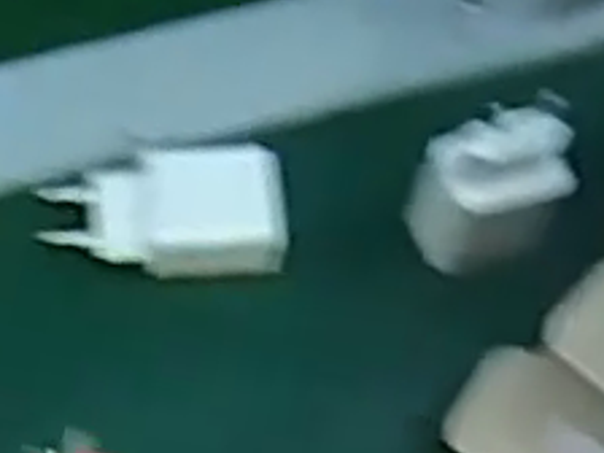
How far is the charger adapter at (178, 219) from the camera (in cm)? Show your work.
Opposite edges: (36, 233), (286, 217)
Real size: about 8.8 cm
Size in pixels = sqrt((286 - 36)^2 + (233 - 217)^2) = 251 px
Focal length: about 1560 px
Depth = focal length * real size / size in pixels = 1560 * 8.8 / 251 = 54.7 cm
